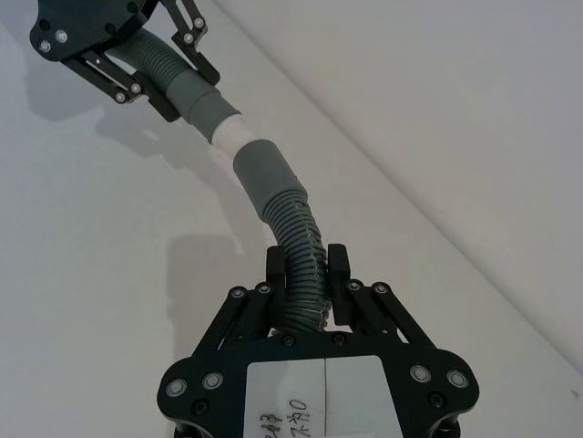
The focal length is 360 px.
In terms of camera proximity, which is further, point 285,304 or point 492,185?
point 492,185

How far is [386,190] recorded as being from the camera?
0.38 m

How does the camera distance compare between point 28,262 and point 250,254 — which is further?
point 250,254

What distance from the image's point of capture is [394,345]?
11.1 cm

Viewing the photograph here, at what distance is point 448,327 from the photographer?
30.2 centimetres

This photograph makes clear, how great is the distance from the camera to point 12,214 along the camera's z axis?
0.776 ft

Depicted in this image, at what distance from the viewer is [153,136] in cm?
31.4

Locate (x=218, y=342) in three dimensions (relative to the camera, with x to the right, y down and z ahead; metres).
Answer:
(-0.026, 0.042, 0.122)

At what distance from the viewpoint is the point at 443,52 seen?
13.12 inches

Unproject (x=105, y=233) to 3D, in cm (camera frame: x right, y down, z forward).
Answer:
(-13.2, 1.0, 25.0)

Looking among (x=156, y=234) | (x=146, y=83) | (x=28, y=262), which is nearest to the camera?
(x=146, y=83)

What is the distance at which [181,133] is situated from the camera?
325 mm

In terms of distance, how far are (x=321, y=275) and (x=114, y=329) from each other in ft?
0.47

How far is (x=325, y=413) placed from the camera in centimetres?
9.3

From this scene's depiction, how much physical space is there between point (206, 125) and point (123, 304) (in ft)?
0.43

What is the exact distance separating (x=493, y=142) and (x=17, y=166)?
398mm

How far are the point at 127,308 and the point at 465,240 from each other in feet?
1.07

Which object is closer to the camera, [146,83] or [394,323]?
[394,323]

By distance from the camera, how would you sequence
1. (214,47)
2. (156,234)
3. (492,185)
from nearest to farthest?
1. (156,234)
2. (492,185)
3. (214,47)

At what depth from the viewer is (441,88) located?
34.8 cm

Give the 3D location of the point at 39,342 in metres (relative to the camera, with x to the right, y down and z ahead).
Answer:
(-0.145, 0.071, 0.202)

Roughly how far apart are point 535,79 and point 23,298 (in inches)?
15.84

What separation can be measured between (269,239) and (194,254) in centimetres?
6.1
